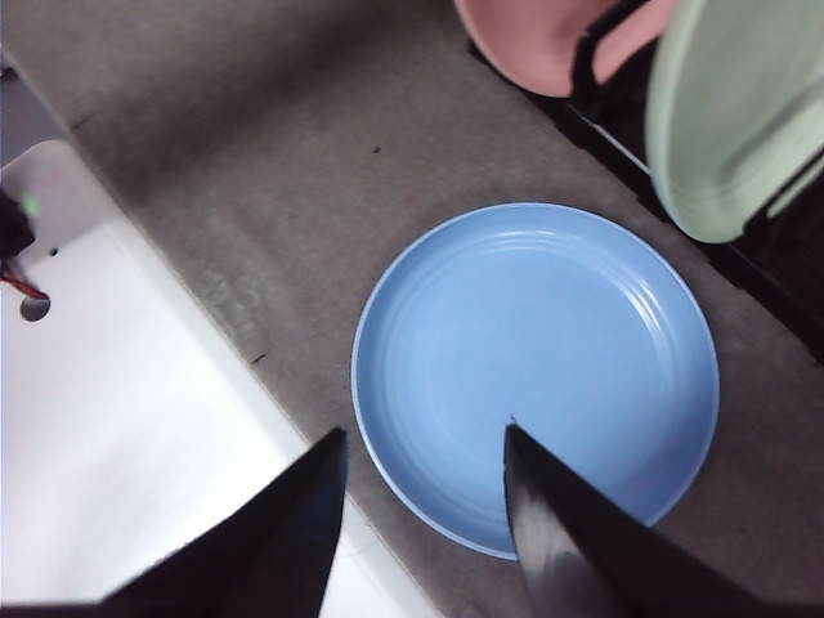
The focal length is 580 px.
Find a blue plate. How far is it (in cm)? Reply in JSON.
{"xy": [534, 374], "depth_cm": 34.0}
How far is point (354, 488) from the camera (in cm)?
33.1
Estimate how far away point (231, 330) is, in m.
0.361
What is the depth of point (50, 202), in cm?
39.3
